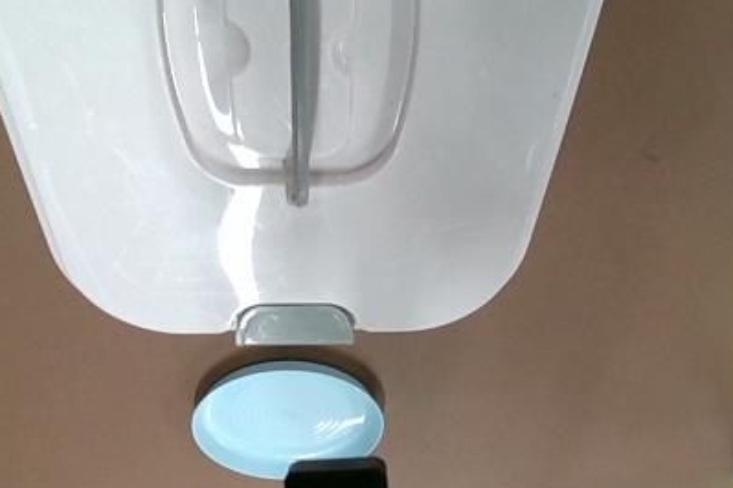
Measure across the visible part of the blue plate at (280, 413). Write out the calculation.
Real size ≈ 18.2 cm
Edges: (193, 420), (383, 420)
Apparent size = 383 - 193 = 190 px
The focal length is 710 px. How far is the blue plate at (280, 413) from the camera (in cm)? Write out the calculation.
Depth = focal length · real size / apparent size = 710 · 18.2 / 190 = 68.0 cm
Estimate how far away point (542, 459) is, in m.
0.790
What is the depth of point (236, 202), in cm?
32.7
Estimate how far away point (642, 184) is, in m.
0.516
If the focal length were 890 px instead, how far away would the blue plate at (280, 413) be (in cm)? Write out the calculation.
Depth = focal length · real size / apparent size = 890 · 18.2 / 190 = 85.3 cm
